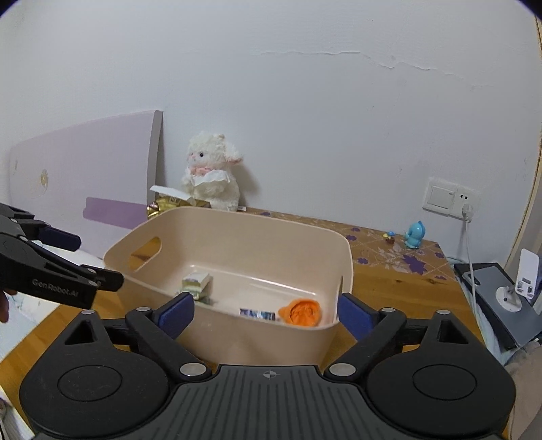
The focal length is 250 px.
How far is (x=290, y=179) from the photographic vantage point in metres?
0.669

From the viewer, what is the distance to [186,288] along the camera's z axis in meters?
0.370

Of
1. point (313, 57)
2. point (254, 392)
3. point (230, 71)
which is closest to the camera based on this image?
point (254, 392)

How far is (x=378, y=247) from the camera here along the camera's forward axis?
1.871 ft

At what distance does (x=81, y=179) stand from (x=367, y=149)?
39.38 inches

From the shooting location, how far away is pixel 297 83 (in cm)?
54.6

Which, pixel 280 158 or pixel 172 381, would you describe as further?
pixel 280 158

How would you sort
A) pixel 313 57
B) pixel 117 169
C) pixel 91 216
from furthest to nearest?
pixel 91 216 → pixel 117 169 → pixel 313 57

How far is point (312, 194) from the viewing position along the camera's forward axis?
2.200 feet

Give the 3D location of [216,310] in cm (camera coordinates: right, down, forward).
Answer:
(-4.6, 6.3, 21.0)

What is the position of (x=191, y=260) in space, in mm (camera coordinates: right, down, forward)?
(-145, 41, 450)

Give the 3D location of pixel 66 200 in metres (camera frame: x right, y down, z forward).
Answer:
(-0.884, -0.163, 0.825)

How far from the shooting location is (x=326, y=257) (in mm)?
377

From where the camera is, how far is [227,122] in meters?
0.637

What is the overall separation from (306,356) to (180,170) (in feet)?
2.265

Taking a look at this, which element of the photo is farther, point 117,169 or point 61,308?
point 117,169

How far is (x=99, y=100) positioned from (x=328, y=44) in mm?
822

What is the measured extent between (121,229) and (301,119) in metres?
0.677

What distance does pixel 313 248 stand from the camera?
1.256 ft

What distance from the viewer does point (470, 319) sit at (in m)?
0.347

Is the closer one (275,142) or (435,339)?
(435,339)

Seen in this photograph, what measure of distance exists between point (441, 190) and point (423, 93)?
26.1 cm

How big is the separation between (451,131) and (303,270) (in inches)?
21.02
